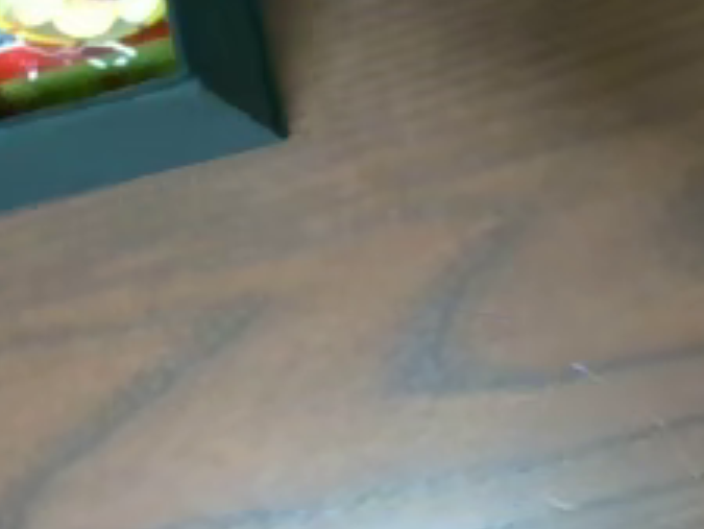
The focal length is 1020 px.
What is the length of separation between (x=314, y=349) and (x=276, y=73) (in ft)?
0.283

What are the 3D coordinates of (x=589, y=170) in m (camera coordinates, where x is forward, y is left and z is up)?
(0.301, -0.073, 0.029)

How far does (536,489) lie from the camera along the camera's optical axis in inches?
11.75

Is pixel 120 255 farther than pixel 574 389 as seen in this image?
Yes

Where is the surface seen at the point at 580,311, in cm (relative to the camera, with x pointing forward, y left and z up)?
(29.9, -6.9, -1.4)

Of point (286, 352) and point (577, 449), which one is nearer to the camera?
point (577, 449)

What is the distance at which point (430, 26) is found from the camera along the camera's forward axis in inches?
12.38

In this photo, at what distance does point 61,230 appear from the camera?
33.4 centimetres

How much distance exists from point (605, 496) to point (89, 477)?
0.518 feet

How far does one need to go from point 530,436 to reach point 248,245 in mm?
104

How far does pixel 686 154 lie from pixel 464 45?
0.076 m

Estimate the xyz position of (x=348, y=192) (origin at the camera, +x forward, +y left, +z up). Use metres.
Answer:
(0.316, 0.000, 0.022)

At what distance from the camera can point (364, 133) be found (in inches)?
12.46

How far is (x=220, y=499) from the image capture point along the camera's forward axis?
318 millimetres

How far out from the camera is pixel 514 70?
0.308 meters

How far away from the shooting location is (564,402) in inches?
11.75

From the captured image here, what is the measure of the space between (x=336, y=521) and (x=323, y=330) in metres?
0.058

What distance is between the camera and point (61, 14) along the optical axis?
0.279 m

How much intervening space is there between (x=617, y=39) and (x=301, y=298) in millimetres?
125

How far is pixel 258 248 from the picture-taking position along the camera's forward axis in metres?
0.321
